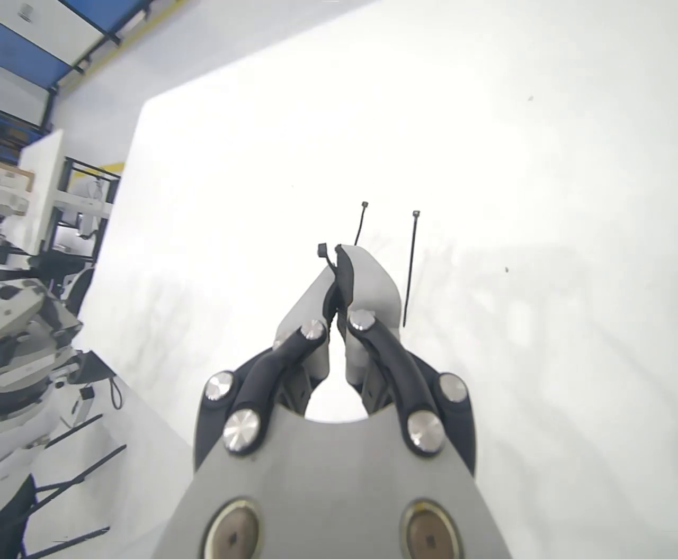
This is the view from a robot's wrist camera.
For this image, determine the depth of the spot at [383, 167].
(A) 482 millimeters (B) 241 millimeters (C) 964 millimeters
B
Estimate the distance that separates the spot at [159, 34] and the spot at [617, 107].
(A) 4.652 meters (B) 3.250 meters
B
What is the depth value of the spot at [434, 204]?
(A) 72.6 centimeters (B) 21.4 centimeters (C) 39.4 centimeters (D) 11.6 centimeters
B
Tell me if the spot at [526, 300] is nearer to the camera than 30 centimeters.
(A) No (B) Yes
B
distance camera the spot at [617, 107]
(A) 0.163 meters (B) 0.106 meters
A
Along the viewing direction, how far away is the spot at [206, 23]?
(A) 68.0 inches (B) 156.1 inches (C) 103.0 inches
A
